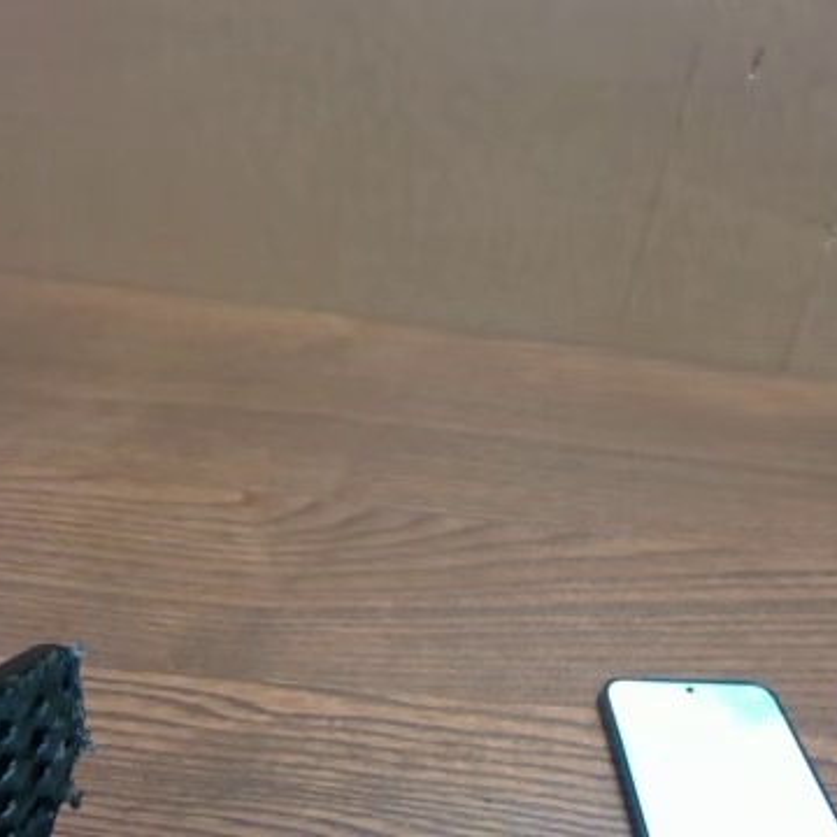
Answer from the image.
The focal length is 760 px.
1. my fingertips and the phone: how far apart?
About 234 millimetres from the phone.
